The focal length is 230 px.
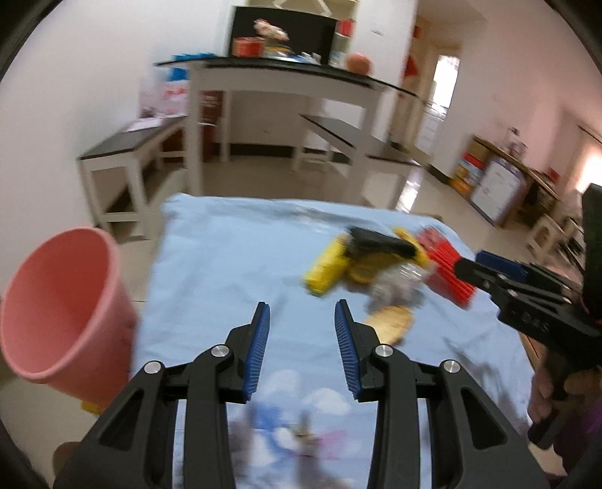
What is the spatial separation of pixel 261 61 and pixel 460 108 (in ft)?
8.771

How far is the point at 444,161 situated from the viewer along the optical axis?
2352 millimetres

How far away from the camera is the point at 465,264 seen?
0.159 metres

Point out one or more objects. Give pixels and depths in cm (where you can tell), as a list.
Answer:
- pink bin (56, 312)
- blue cloth (233, 263): 26.6 cm

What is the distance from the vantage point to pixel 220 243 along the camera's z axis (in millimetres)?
285

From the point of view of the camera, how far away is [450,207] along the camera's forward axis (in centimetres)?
190.2

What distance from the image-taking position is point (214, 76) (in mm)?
523

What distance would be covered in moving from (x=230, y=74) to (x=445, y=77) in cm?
336.9

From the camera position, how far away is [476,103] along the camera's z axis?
5.585 feet

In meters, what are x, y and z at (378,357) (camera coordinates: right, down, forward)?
(0.028, 0.040, 0.074)

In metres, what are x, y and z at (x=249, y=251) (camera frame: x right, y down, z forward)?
(-0.066, 0.005, 0.286)

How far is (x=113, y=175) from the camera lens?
90.7 cm

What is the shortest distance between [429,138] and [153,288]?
141.43 inches

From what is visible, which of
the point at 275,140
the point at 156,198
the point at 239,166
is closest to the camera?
the point at 156,198

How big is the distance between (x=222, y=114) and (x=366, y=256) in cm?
169.6

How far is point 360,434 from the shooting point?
0.142 metres

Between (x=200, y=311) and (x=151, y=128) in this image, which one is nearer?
(x=200, y=311)

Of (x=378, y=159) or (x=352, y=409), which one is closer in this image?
(x=352, y=409)
